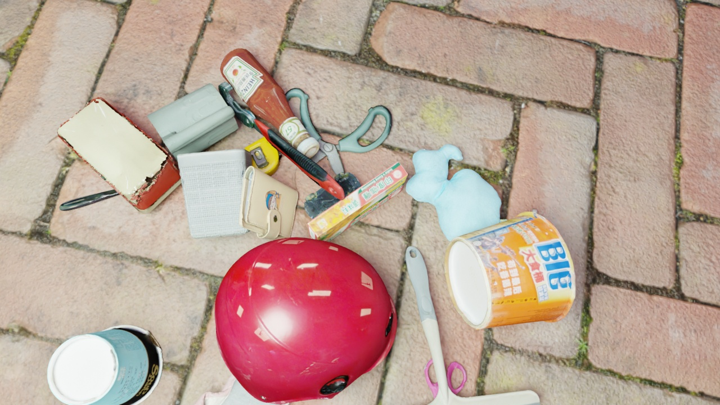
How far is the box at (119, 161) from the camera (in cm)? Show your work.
Edge pixels: (57, 130), (179, 183)
Physical size parallel to the image plane ≈ 18.8 cm
Size in pixels = √((179 − 57)² + (183 − 130)²) = 133 px
Focal length ≈ 520 px
Depth = focal length × physical size ÷ size in pixels = 520 × 18.8 ÷ 133 = 73.5 cm
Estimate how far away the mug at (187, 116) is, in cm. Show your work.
Edge pixels: (163, 143), (231, 107)
Physical size parallel to the image plane ≈ 11.1 cm
Size in pixels = √((231 − 163)² + (143 − 107)²) = 77 px
Depth = focal length × physical size ÷ size in pixels = 520 × 11.1 ÷ 77 = 75.0 cm
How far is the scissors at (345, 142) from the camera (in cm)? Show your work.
Edge pixels: (300, 118), (391, 118)
Physical size parallel to the image plane ≈ 14.3 cm
Size in pixels = 391 − 300 = 91 px
Depth = focal length × physical size ÷ size in pixels = 520 × 14.3 ÷ 91 = 81.7 cm
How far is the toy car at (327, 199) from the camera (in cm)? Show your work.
Edge pixels: (305, 211), (355, 176)
Physical size parallel to the image plane ≈ 9.0 cm
Size in pixels = √((355 − 305)² + (211 − 176)²) = 61 px
Depth = focal length × physical size ÷ size in pixels = 520 × 9.0 ÷ 61 = 76.7 cm
